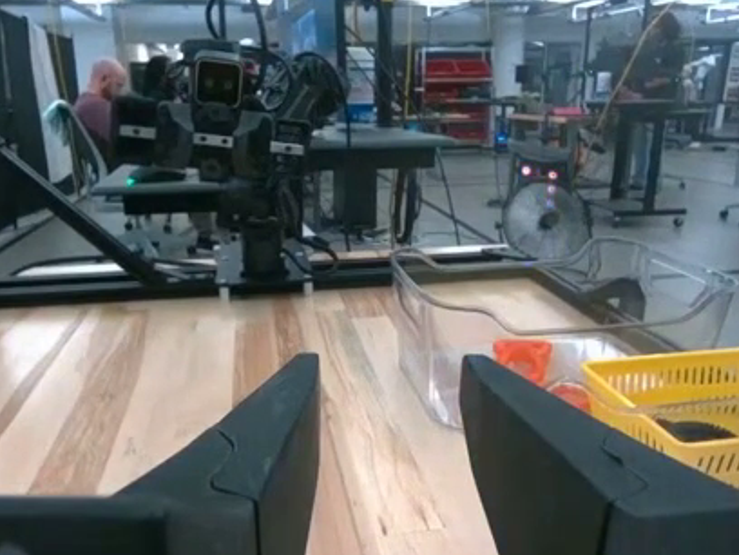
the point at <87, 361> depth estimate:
21.8in
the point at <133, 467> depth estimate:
15.7in
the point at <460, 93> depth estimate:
166.4in
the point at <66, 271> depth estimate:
30.3in
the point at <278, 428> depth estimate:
2.9in
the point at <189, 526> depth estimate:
1.5in
